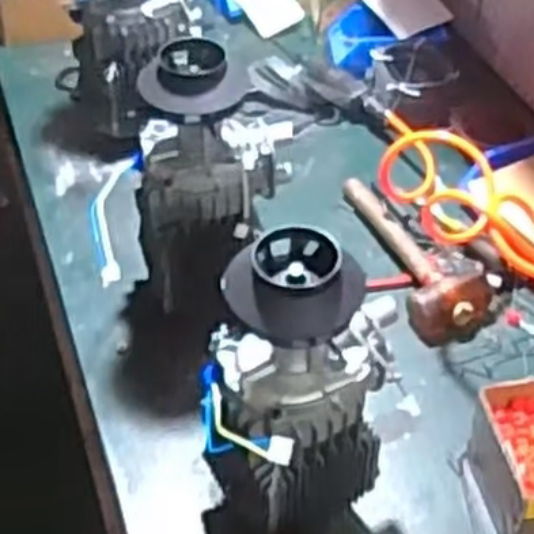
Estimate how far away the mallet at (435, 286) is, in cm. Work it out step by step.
Edge pixels: (358, 179), (445, 347)
Real span ≈ 23.9 cm
Span in the image = √((445 − 358)² + (347 − 179)²) = 189 px
Focal length ≈ 960 px
Depth = focal length × real span / span in the image = 960 × 23.9 / 189 = 121.4 cm
